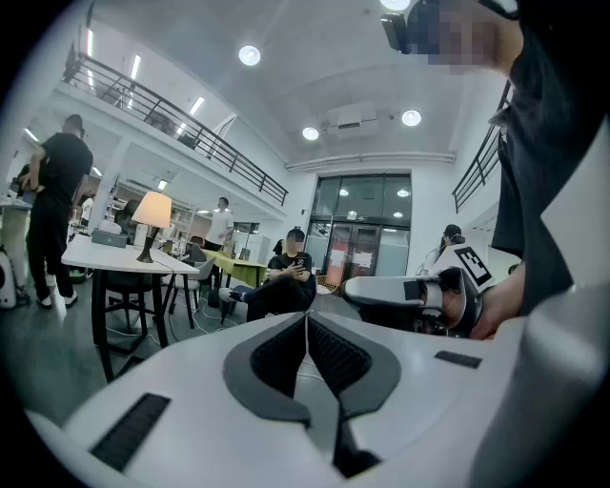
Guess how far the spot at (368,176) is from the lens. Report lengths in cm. around 481.1 centimetres
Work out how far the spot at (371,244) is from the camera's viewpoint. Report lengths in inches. around 168.7 inches
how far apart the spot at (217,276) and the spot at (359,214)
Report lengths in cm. around 445.1 centimetres
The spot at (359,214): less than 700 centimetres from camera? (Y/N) Y
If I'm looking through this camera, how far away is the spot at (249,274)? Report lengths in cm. around 224.8 centimetres
